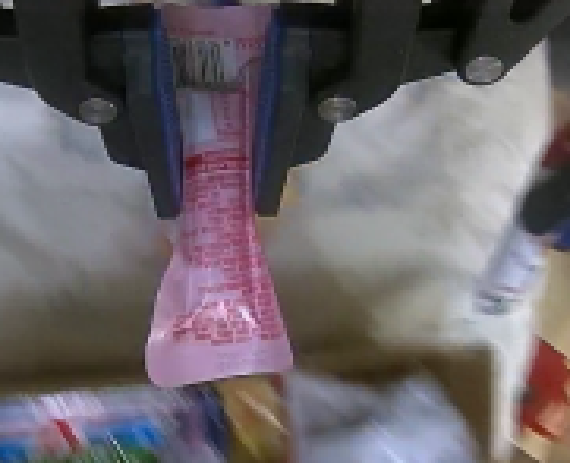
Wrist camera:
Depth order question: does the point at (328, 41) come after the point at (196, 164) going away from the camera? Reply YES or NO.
NO.
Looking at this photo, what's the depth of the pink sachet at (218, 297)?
~13.0 cm.
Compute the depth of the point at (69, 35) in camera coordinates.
~6.2 cm.
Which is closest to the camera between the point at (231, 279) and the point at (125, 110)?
The point at (125, 110).
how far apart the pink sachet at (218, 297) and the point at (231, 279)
~0.6 cm.
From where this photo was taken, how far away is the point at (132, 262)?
~23.7 cm.
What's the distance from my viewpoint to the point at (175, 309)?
~12.9 cm.
